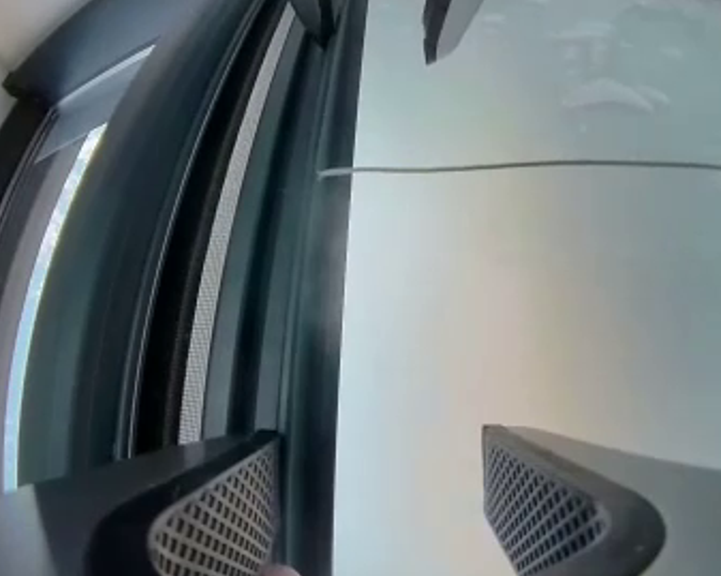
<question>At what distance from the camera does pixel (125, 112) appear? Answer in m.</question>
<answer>About 0.117 m from the camera.</answer>
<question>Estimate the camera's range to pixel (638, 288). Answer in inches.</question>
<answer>Roughly 5.6 in from the viewpoint.</answer>
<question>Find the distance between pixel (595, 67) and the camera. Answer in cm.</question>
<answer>Around 19.1 cm.</answer>
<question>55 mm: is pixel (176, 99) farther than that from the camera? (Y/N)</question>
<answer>Y.</answer>
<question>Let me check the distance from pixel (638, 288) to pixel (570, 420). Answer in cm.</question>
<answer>Around 8.3 cm.</answer>
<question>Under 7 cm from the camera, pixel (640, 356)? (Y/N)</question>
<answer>N.</answer>
